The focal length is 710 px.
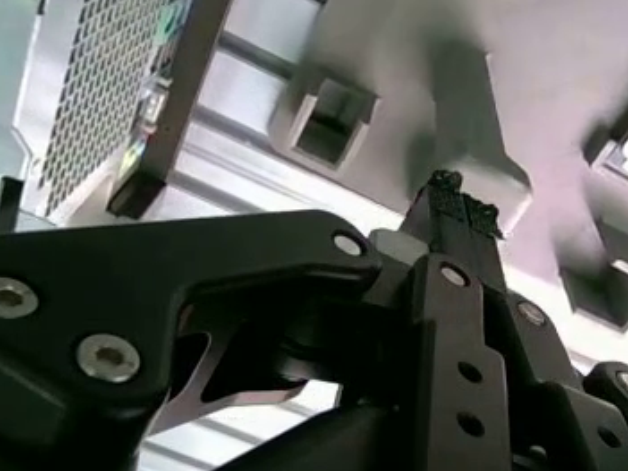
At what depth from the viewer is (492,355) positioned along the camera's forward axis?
0.321 ft

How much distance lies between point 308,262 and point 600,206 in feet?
0.953

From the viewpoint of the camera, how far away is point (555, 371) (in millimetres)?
107

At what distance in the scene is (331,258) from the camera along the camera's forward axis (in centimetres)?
10.8

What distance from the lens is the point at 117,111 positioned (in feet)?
0.933

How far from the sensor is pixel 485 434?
80 mm

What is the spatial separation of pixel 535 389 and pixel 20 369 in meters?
0.068

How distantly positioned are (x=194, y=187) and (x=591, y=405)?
0.315m

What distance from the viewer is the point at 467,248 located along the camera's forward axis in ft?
0.453

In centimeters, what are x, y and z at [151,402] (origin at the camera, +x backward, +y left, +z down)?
(-7.3, 1.6, 1.7)

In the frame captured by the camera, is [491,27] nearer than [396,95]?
Yes

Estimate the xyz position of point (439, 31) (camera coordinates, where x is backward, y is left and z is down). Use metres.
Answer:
(-0.325, -0.058, -0.093)

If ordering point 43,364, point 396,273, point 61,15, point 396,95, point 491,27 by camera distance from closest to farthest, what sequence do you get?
point 43,364
point 396,273
point 61,15
point 491,27
point 396,95

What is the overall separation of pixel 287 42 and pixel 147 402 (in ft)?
0.956

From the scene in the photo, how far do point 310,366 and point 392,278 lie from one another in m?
0.021

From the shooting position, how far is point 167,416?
95mm

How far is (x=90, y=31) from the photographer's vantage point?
0.217m

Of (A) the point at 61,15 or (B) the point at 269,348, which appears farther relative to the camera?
(A) the point at 61,15

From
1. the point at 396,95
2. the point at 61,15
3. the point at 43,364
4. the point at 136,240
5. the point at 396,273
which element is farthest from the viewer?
the point at 396,95

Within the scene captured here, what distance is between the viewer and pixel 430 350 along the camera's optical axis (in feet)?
0.301

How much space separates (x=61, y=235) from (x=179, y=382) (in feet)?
0.080

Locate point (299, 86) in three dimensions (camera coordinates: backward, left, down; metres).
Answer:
(-0.348, 0.006, -0.071)

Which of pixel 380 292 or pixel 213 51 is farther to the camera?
pixel 213 51
